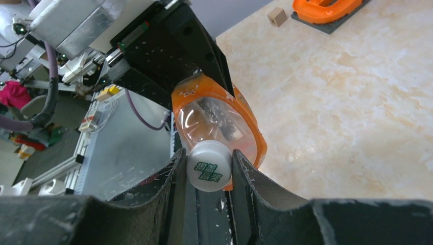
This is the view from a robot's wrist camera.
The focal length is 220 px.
farther from camera (pixel (x=402, y=207) vs the white cap at (x=208, y=166)):
The white cap at (x=208, y=166)
farther from camera (pixel (x=360, y=30) vs pixel (x=214, y=35)):
Pixel (x=214, y=35)
farther from camera (pixel (x=59, y=138) vs pixel (x=13, y=97)):
Pixel (x=59, y=138)
farther from camera (pixel (x=205, y=20) vs pixel (x=361, y=12)):
Pixel (x=205, y=20)
measured distance the white cap at (x=208, y=166) to pixel (x=205, y=20):
68.6 centimetres
